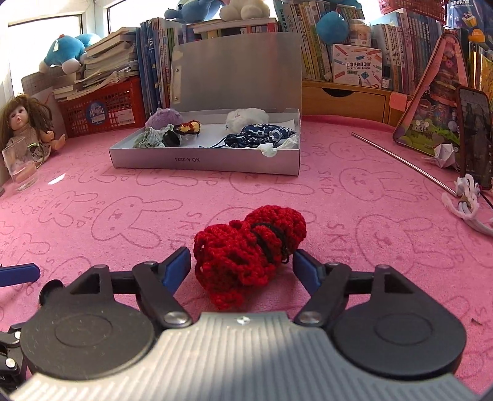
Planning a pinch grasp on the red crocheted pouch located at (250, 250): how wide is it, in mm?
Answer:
My estimate is 42 mm.
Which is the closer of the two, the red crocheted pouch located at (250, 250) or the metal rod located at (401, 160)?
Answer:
The nearer one is the red crocheted pouch.
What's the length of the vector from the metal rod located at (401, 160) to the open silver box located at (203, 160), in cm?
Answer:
Approximately 31.0 cm.
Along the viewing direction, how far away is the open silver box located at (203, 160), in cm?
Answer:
Roughly 29.7 cm from the viewpoint.
